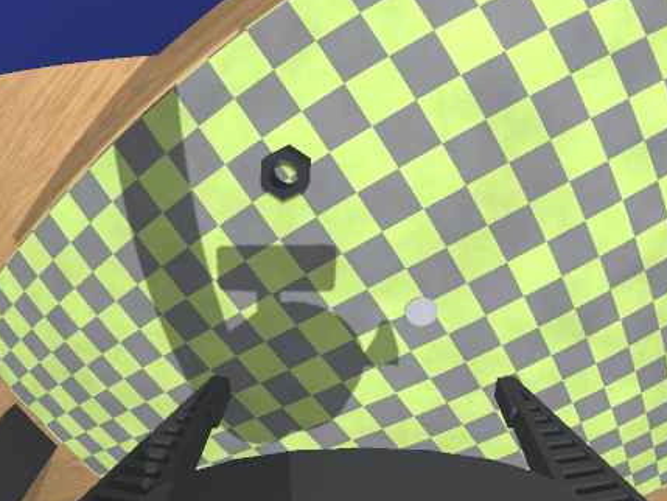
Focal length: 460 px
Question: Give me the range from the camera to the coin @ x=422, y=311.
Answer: ~285 millimetres.

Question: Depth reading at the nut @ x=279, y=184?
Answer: ~256 millimetres.

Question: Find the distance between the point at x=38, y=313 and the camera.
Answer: ~336 millimetres.

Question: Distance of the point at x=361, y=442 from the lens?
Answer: ~344 millimetres.

